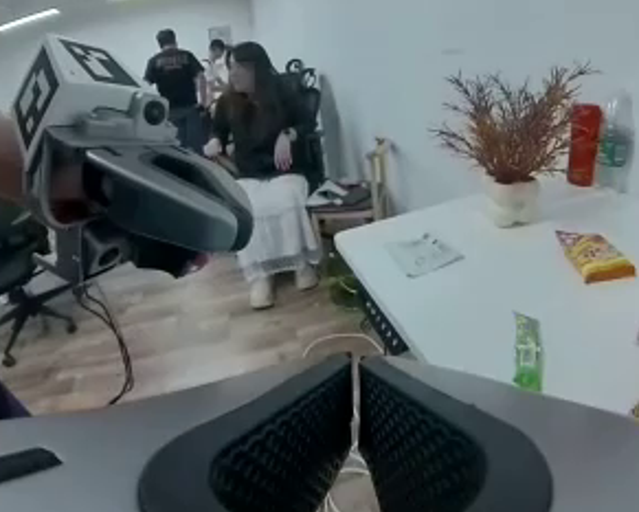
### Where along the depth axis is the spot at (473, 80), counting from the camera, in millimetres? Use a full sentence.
Measured from the camera, the spot at (473, 80) is 874mm away.

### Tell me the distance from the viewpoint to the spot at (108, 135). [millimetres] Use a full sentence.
From the lens, the spot at (108, 135) is about 184mm away.

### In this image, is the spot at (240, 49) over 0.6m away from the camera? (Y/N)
Y

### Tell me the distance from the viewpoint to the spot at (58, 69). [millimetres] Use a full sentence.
Measured from the camera, the spot at (58, 69) is 151mm away.

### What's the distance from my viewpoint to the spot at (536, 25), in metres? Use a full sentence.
The spot at (536, 25) is at a depth of 0.581m.

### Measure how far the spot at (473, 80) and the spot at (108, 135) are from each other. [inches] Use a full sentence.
The Euclidean distance from the spot at (473, 80) to the spot at (108, 135) measures 41.0in.

